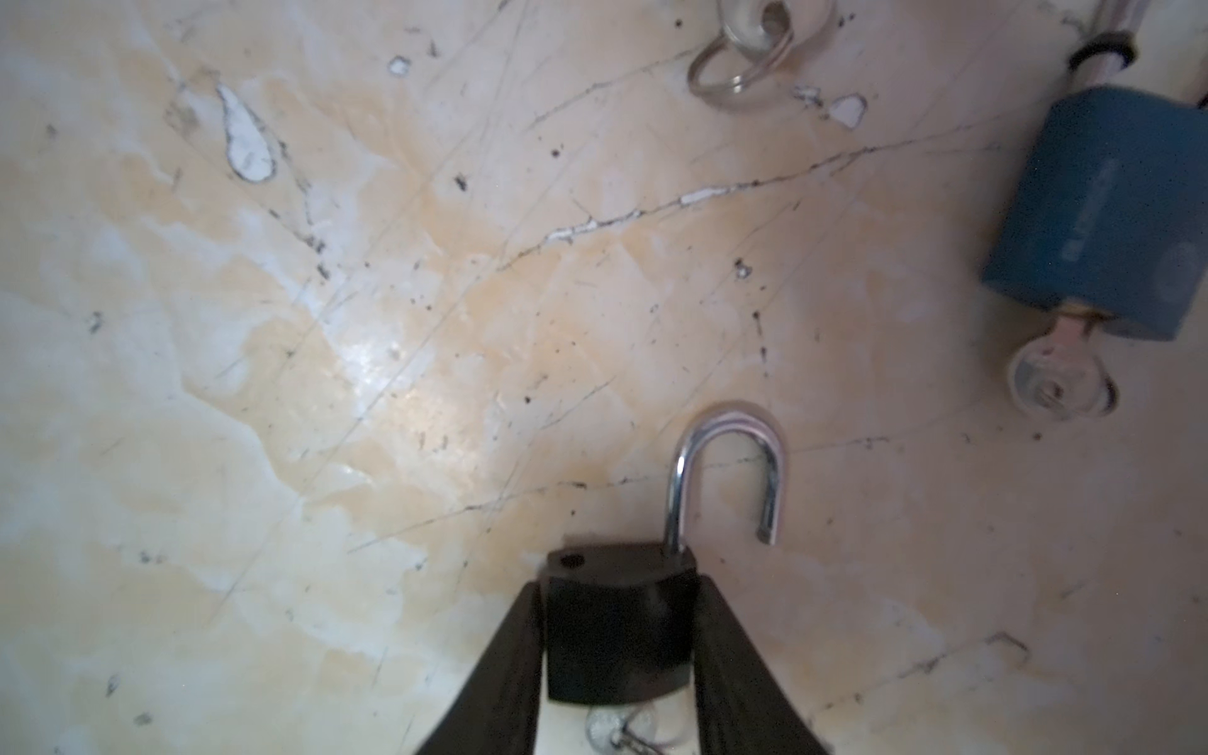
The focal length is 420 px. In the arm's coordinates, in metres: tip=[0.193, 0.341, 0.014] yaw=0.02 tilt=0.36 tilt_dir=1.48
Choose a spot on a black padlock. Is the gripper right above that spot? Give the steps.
Black padlock: pixel (618, 627)
Spot straight below the gripper: (607, 610)
Offset right in the image ≈ 0.002 m
Offset up in the image ≈ 0.004 m
Image right, in the arm's axes = (cos(yaw), sin(yaw)) = (cos(0.02), sin(0.02)) = (1.000, 0.020)
Image up, in the arm's axes = (-sin(yaw), cos(yaw)) = (-0.020, 1.000)
Move = offset right × image right + offset up × image up = 0.002 × (1.000, 0.020) + 0.004 × (-0.020, 1.000) = (0.002, 0.004) m
Goal = tip + move = (0.193, 0.341) + (0.002, 0.004) = (0.195, 0.345) m
Length of the move = √(0.002² + 0.004²) = 0.004 m
Lined up (within 0.02 m)? 0.004 < 0.02, so yes
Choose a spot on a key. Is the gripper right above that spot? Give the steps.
Key: pixel (615, 725)
Spot straight below the gripper: (607, 610)
Offset right in the image ≈ 0.002 m
Offset up in the image ≈ -0.032 m
Image right, in the arm's axes = (cos(yaw), sin(yaw)) = (cos(0.02), sin(0.02)) = (1.000, 0.020)
Image up, in the arm's axes = (-sin(yaw), cos(yaw)) = (-0.020, 1.000)
Move = offset right × image right + offset up × image up = 0.002 × (1.000, 0.020) + (-0.032) × (-0.020, 1.000) = (0.003, -0.032) m
Goal = tip + move = (0.193, 0.341) + (0.003, -0.032) = (0.196, 0.309) m
Length of the move = √(0.003² + (-0.032)²) = 0.032 m
Lined up (within 0.02 m)? 0.032 ≥ 0.02, so no
